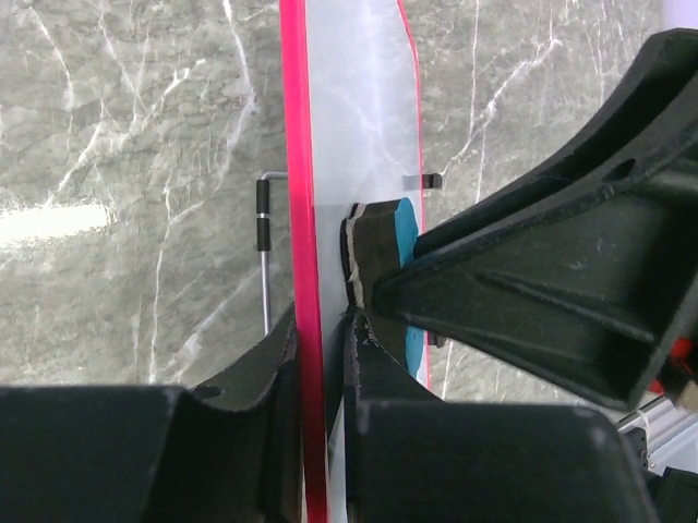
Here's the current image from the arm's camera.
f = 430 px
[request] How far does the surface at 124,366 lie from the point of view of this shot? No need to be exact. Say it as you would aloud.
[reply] three hundred three millimetres
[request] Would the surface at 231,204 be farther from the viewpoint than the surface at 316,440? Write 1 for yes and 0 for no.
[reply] 1
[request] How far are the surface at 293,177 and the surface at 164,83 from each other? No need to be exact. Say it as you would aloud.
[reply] two hundred fifty-four millimetres
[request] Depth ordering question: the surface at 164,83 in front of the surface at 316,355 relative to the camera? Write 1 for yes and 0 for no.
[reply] 0
